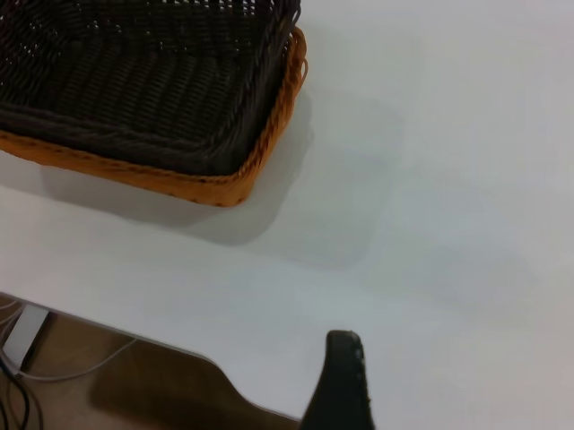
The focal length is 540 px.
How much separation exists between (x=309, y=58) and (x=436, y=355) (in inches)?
12.97

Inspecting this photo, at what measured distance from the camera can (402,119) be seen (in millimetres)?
547

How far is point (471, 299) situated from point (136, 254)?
0.30 metres

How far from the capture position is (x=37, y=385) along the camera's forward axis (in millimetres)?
1211

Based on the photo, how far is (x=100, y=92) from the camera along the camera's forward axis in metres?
0.56

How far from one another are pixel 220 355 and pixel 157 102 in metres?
0.26

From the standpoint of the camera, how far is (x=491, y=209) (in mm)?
501

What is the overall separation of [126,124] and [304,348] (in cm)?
28.2

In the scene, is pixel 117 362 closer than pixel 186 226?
No

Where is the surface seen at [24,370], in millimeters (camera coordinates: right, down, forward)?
(-573, 337, 1226)

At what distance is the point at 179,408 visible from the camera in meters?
1.17

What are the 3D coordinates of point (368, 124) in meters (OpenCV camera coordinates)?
(0.086, -0.095, 0.546)

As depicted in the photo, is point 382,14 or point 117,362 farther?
point 117,362

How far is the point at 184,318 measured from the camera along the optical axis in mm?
472

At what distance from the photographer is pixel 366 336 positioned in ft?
0.39

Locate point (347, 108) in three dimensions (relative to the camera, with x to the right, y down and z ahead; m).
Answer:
(0.067, -0.113, 0.556)

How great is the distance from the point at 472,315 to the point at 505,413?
0.08m

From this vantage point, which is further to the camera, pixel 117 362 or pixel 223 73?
pixel 117 362

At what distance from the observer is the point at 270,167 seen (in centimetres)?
53.2

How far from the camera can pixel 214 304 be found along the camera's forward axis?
0.48m

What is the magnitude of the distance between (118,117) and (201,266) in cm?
18.1
